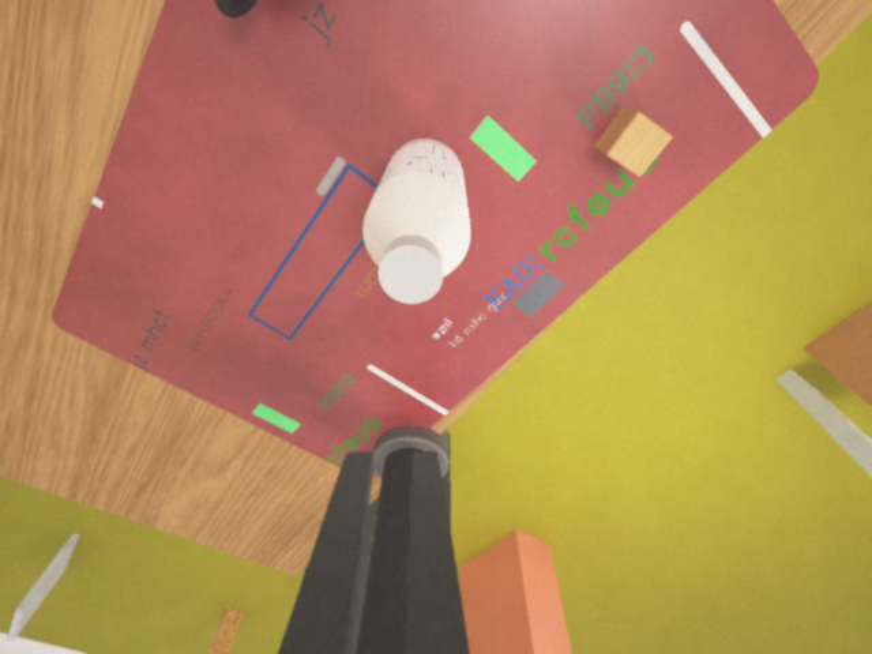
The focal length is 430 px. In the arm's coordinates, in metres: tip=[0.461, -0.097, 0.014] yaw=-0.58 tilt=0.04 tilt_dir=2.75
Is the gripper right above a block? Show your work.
Block: pixel (632, 141)
Spot straight below the gripper: (415, 277)
Offset right in the image: about 0.140 m
Offset up in the image: about 0.036 m
Image right, in the arm's axes = (cos(yaw), sin(yaw)) = (cos(-0.58), sin(-0.58)) = (0.836, -0.548)
Image up, in the arm's axes = (-sin(yaw), cos(yaw)) = (0.548, 0.836)
Move = offset right * image right + offset up * image up = 0.140 * (0.836, -0.548) + 0.036 * (0.548, 0.836) = (0.137, -0.047) m
Goal = tip + move = (0.461, -0.097) + (0.137, -0.047) = (0.598, -0.144) m
Length of the move = sqrt(0.137^2 + (-0.047)^2) = 0.145 m
Lined up (within 0.02 m)? 0.145 >= 0.02, so no
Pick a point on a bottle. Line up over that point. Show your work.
Bottle: pixel (418, 221)
Spot straight below the gripper: (415, 277)
Offset right in the image: about 0.000 m
Offset up in the image: about 0.018 m
Image right, in the arm's axes = (cos(yaw), sin(yaw)) = (cos(-0.58), sin(-0.58)) = (0.836, -0.548)
Image up, in the arm's axes = (-sin(yaw), cos(yaw)) = (0.548, 0.836)
Move = offset right * image right + offset up * image up = 0.000 * (0.836, -0.548) + 0.018 * (0.548, 0.836) = (0.010, 0.015) m
Goal = tip + move = (0.461, -0.097) + (0.010, 0.015) = (0.471, -0.082) m
Length of the move = sqrt(0.010^2 + 0.015^2) = 0.018 m
Lined up before the move (within 0.02 m)? 0.018 < 0.02, so yes
